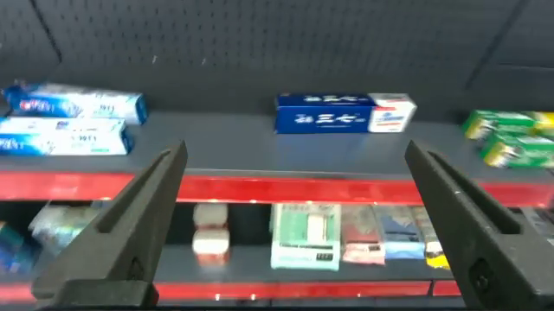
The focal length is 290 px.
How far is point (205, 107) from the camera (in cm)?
48.2
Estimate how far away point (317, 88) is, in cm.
56.0
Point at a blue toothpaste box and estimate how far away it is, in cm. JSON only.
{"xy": [33, 136], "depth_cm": 35.8}
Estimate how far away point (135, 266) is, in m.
0.09
